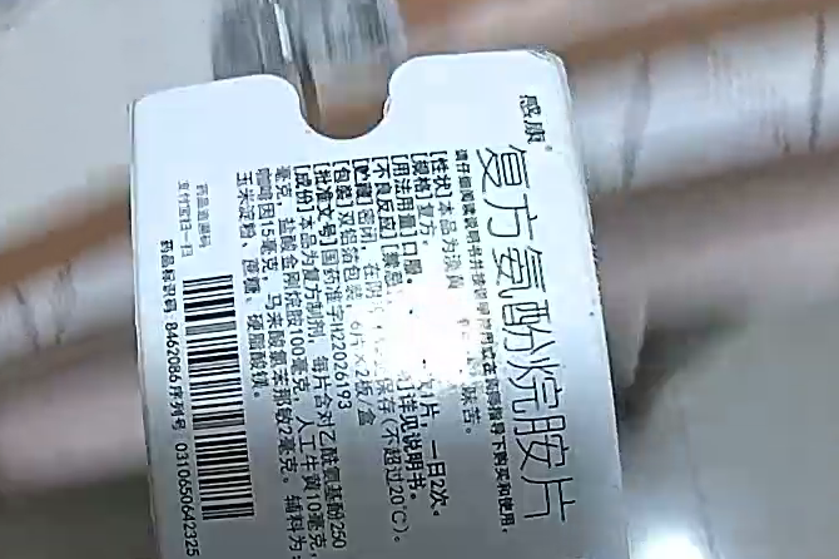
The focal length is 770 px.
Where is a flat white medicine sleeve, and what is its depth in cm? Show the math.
Pixel: (391, 478)
Edges: (155, 527), (620, 475)
Size in pixels = √((620 − 155)² + (527 − 475)²) = 468 px
Physical size ≈ 6.4 cm
Depth = focal length × physical size ÷ size in pixels = 770 × 6.4 ÷ 468 = 10.5 cm
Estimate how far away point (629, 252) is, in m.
0.224
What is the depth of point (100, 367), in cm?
24.5
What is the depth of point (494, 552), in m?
0.101
